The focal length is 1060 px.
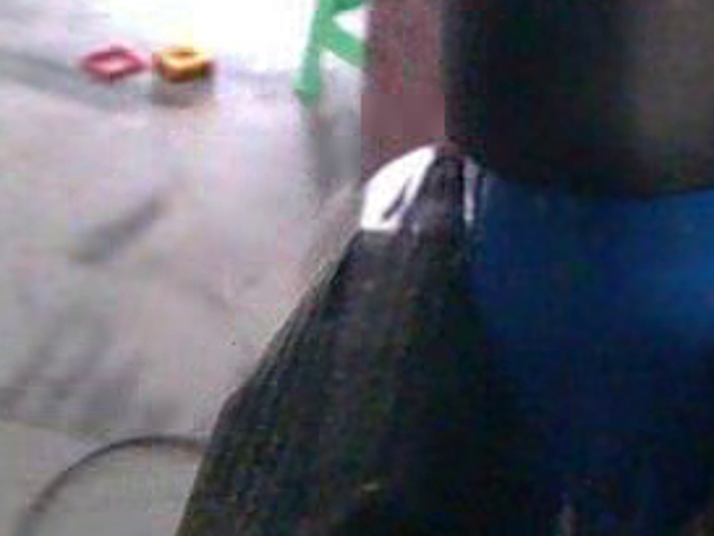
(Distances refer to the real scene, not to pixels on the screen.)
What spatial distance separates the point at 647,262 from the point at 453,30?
1.9 cm

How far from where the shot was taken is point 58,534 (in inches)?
38.29

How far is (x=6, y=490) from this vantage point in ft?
3.284

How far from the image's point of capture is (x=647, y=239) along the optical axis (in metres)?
0.062

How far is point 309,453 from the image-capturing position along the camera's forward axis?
0.206 ft

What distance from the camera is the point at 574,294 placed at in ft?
0.215

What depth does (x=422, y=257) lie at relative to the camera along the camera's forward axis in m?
0.072

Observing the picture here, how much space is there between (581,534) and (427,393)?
20 millimetres

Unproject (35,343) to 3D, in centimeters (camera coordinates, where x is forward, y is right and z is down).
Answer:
(112.7, -31.6, 7.1)

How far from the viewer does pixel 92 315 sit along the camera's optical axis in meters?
1.160

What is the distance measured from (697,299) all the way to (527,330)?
0.011 m

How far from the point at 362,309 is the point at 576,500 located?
20 mm

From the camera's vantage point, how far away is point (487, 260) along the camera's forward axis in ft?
0.227

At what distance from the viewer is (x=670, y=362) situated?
0.221ft

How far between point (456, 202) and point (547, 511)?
2.2 cm

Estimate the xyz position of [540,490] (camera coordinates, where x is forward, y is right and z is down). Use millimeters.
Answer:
(75, 13, 15)

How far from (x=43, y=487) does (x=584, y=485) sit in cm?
98.7

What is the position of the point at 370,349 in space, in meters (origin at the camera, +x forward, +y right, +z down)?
(0.067, 0.001, 0.005)
